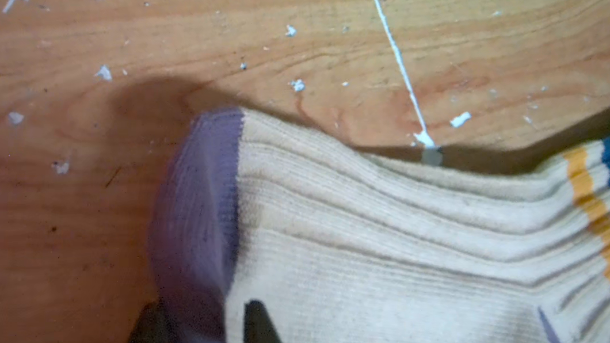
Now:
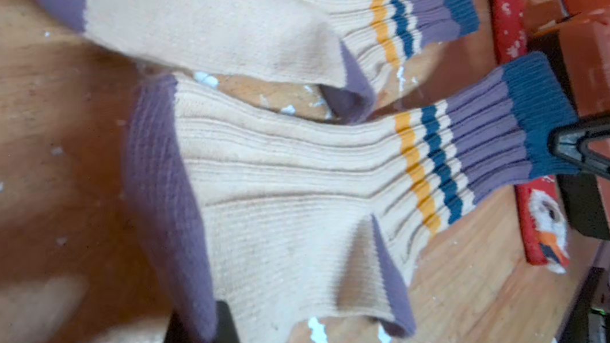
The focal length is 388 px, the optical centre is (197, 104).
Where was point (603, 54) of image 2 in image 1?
out of view
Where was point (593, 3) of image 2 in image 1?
out of view
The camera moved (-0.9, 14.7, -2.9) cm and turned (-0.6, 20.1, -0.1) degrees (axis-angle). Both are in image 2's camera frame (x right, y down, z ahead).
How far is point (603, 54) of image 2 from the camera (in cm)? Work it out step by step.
In image 1: out of view, so can't triangulate
Estimated depth ≈ 33.2 cm
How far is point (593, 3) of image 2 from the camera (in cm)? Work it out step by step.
In image 1: out of view, so can't triangulate
Estimated depth ≈ 54.2 cm
